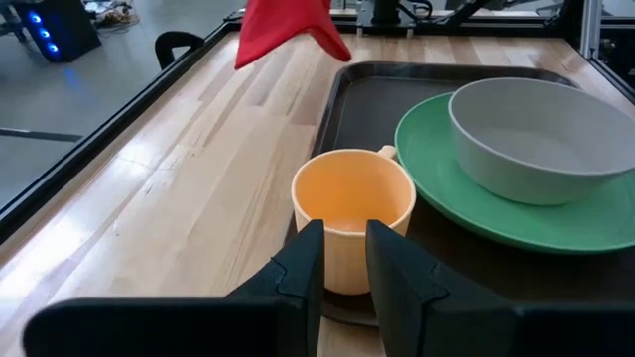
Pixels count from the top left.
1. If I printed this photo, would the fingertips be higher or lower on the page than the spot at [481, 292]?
higher
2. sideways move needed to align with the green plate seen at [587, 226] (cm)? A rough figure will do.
right by 23cm
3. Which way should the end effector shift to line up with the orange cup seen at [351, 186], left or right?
right
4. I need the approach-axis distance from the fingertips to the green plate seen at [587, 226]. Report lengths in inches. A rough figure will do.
approx. 6in
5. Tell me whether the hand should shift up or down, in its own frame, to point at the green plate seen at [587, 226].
down
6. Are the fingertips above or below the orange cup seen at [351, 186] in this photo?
below
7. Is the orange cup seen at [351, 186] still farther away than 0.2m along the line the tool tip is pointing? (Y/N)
N
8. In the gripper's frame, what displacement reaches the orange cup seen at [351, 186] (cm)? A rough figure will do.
right by 2cm, down by 4cm and forward by 16cm
